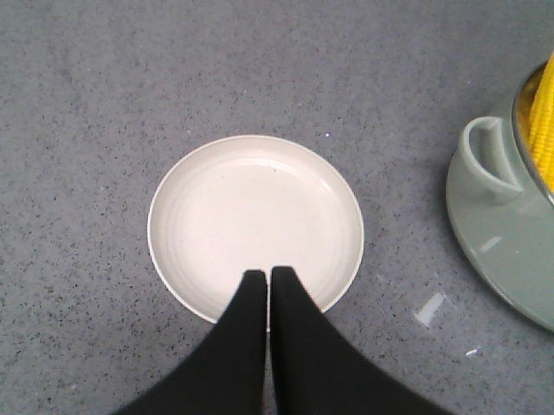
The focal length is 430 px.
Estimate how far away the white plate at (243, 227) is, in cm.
38.8
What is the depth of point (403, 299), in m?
0.394
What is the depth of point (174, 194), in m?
0.404
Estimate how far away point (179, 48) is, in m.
0.528
